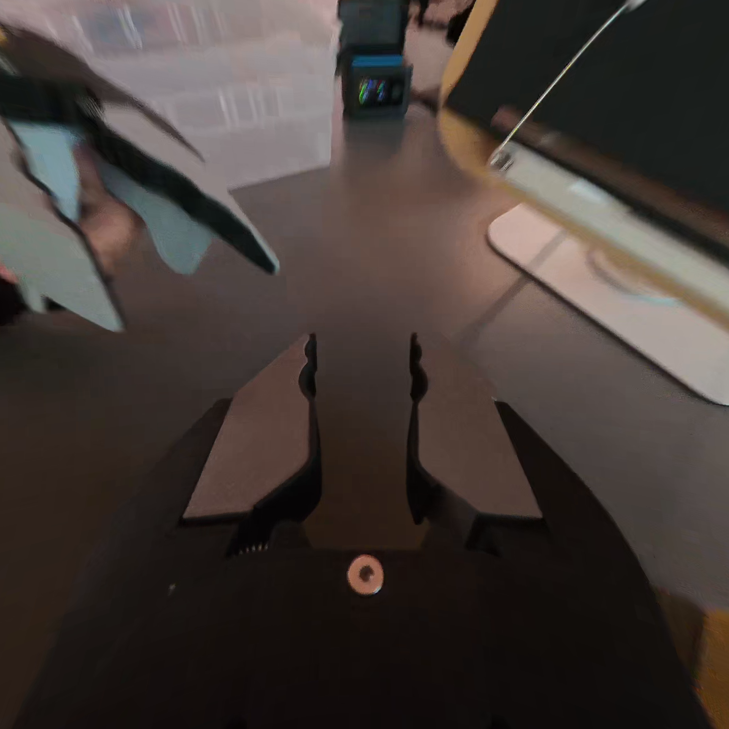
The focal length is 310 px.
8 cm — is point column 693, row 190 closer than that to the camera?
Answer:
No.
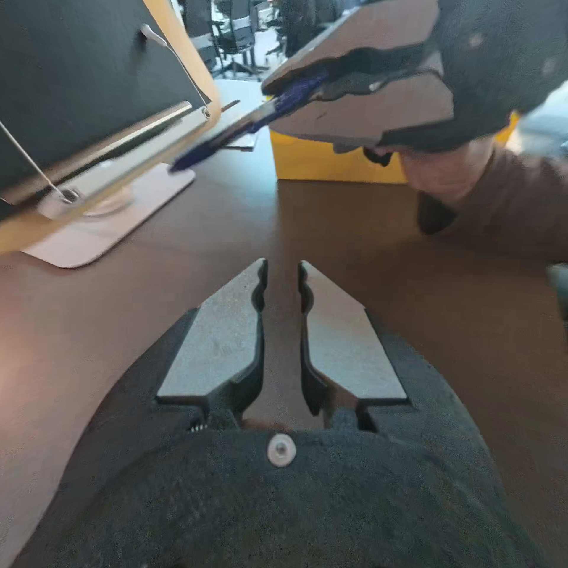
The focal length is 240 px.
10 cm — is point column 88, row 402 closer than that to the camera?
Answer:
No.
